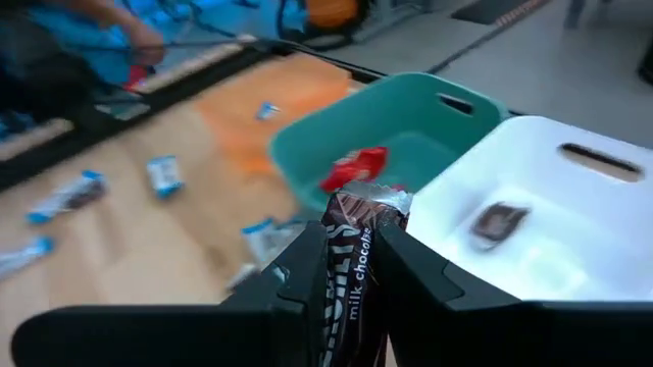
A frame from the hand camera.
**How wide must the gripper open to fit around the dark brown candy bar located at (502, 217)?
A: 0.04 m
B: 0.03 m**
B: 0.03 m

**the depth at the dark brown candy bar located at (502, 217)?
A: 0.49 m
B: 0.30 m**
B: 0.30 m

